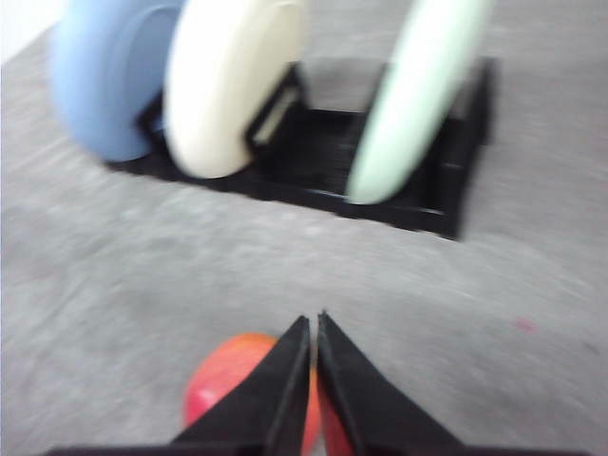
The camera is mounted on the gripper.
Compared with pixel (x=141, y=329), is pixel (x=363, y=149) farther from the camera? No
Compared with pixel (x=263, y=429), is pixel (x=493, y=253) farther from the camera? Yes
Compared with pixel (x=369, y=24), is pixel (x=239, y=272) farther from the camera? No
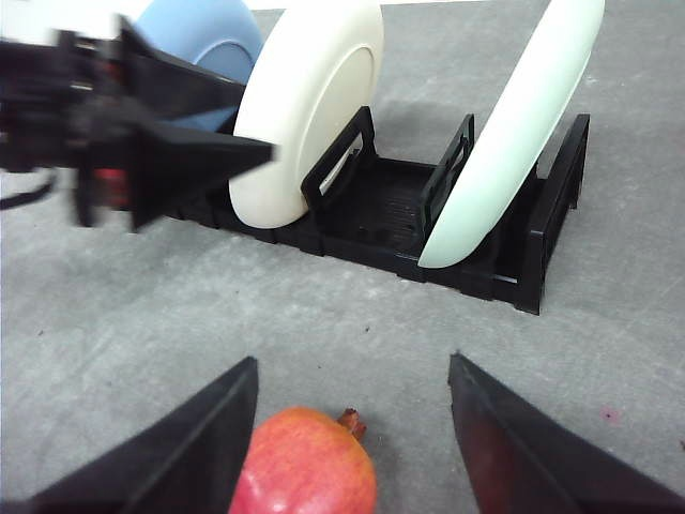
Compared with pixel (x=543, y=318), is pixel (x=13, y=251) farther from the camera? Yes
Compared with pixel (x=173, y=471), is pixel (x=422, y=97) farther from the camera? Yes
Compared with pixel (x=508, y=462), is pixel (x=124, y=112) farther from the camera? Yes
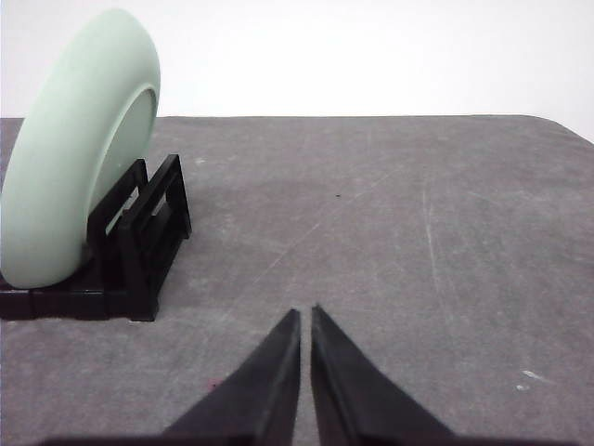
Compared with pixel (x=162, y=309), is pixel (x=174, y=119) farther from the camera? Yes
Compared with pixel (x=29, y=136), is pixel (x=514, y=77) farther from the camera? Yes
